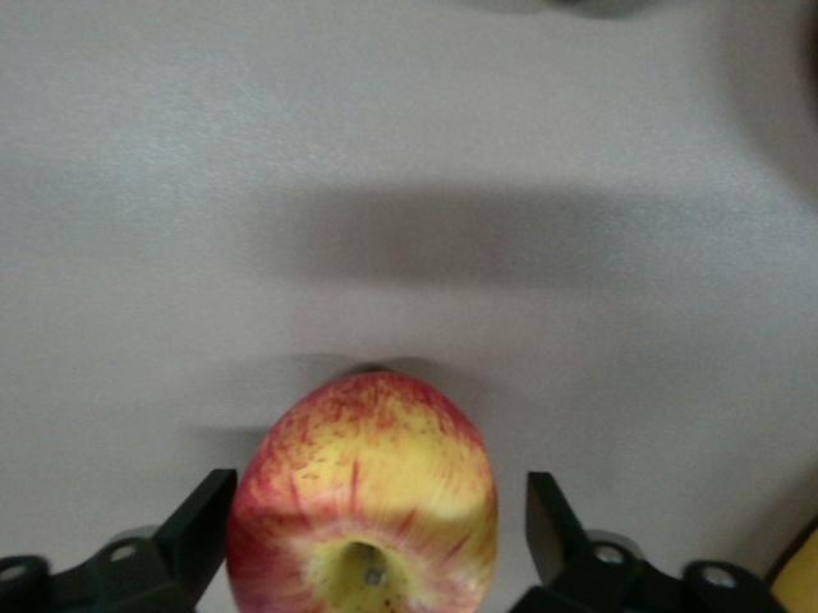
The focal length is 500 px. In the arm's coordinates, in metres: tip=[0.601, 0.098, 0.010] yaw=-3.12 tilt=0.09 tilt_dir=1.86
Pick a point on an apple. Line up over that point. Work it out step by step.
Apple: pixel (364, 507)
Going straight down, the gripper lands at: (381, 499)
Gap right in the picture ≈ -0.001 m
Gap up in the picture ≈ 0.027 m
Picture right, in the arm's axes = (cos(yaw), sin(yaw)) = (cos(-3.12), sin(-3.12)) = (-1.000, -0.022)
Picture up, in the arm's axes = (-sin(yaw), cos(yaw)) = (0.022, -1.000)
Move = gap right · picture right + gap up · picture up = -0.001 · (-1.000, -0.022) + 0.027 · (0.022, -1.000) = (0.002, -0.027) m
Goal = tip + move = (0.601, 0.098) + (0.002, -0.027) = (0.603, 0.071) m
Distance to move = √(0.002² + (-0.027)²) = 0.027 m
Lined up to begin with (within 0.02 m)? 0.027 ≥ 0.02, so no
